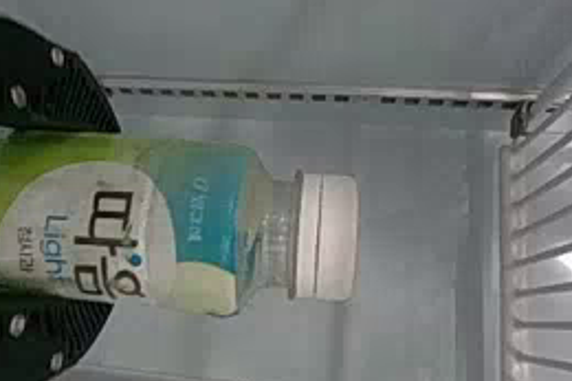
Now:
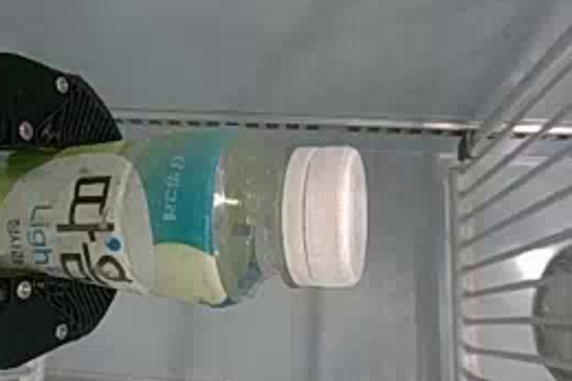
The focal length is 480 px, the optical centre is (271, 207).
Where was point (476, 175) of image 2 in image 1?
[531, 155]
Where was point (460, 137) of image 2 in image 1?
[514, 110]
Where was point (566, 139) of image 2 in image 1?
out of view
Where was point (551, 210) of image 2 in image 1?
out of view
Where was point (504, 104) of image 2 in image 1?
[571, 68]
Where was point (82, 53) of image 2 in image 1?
[80, 9]
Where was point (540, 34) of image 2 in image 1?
out of view
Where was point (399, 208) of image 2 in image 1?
[439, 192]
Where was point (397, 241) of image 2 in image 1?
[436, 229]
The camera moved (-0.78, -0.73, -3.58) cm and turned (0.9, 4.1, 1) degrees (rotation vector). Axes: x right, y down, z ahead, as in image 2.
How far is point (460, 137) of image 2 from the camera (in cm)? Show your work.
Same point in image 1: (514, 110)
Lens distortion: small
Without the rotation = (514, 110) rotated by (-0.9, -4.1, -1) degrees = (470, 117)
Parallax in y = 117 - 137 = -20 px
Pixels from centre = 117 - 207 = -90 px
Depth = (focal length * move down - pixels from centre * move ahead) / parallax = (480 * (-0.73) - (-90) * (-3.58)) / (-20) = (-350.4 - 322.2) / (-20) = -672.6 / (-20) = 33.6 cm
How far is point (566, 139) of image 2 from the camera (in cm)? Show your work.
Same point in image 1: out of view, so can't triangulate
Depth ~ 32.4 cm
